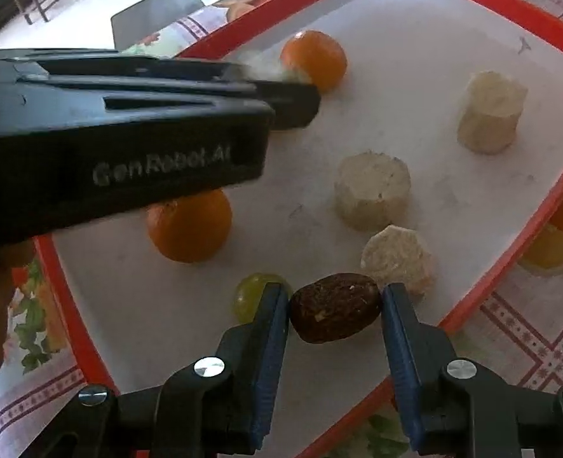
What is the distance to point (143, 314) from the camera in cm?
16.4

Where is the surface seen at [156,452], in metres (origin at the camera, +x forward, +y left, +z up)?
(0.059, 0.023, -0.040)

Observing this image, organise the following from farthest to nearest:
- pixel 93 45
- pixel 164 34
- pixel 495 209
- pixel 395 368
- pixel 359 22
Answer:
1. pixel 93 45
2. pixel 164 34
3. pixel 359 22
4. pixel 495 209
5. pixel 395 368

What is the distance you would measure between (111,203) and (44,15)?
351.9 centimetres

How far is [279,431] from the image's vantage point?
13.0 centimetres

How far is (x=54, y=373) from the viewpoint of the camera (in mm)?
159

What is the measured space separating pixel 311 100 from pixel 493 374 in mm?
117

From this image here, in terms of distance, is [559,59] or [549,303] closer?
[549,303]

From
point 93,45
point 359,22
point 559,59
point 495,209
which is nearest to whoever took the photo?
point 495,209

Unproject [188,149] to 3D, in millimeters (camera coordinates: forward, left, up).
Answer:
(77, 19, 16)

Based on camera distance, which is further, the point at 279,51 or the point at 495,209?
the point at 279,51

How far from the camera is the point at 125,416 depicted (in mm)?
73

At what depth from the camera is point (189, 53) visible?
8.37 inches

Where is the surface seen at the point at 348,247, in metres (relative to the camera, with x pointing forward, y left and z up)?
(0.158, -0.027, -0.008)

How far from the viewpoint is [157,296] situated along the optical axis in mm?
167

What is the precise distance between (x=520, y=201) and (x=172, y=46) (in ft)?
0.809

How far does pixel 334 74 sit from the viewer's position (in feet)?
0.618

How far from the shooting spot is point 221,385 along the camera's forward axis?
77 millimetres

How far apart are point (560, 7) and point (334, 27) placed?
18.7cm

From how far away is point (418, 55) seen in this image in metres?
0.205

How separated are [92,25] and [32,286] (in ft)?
8.502

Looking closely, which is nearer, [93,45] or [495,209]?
[495,209]

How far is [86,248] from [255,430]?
15.7 cm
